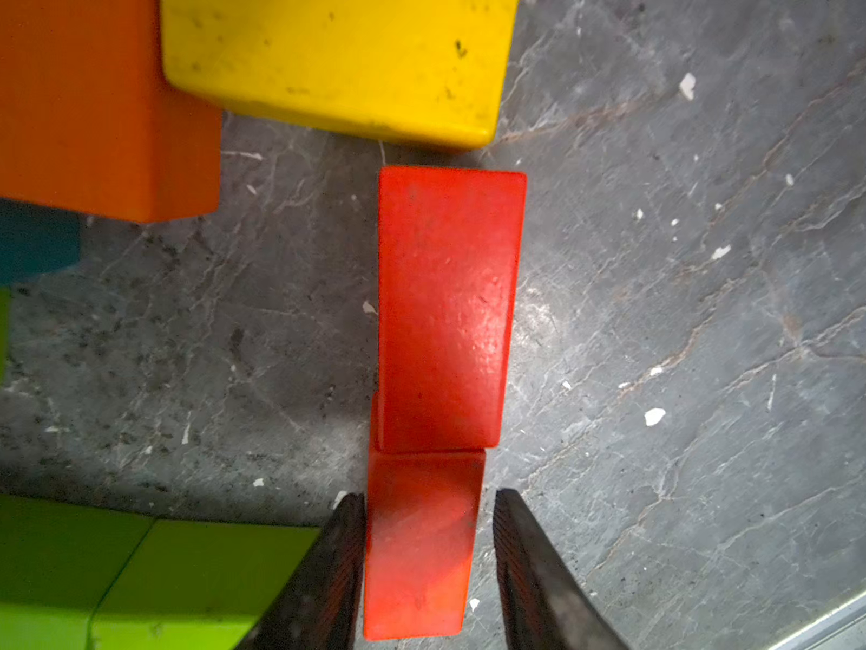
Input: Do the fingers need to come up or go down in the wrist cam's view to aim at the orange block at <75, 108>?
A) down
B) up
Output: B
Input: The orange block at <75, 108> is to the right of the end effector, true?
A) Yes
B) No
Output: B
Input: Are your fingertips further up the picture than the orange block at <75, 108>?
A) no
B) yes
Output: A
